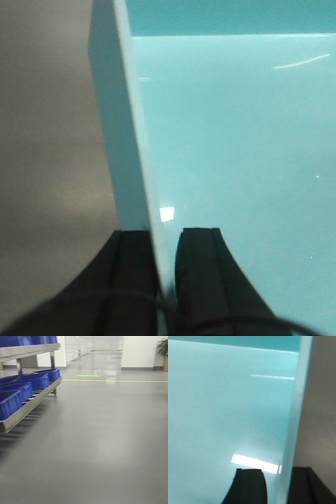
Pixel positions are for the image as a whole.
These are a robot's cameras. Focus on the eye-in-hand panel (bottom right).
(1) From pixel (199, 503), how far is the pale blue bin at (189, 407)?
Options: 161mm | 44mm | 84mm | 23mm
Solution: 84mm
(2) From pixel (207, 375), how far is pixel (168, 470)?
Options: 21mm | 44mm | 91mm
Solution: 91mm
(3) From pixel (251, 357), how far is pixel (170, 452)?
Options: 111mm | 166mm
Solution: 111mm
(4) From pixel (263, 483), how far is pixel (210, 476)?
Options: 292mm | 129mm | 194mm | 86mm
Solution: 129mm
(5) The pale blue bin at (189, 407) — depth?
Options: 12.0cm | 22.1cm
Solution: 22.1cm
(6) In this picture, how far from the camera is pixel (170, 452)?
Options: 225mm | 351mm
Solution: 225mm
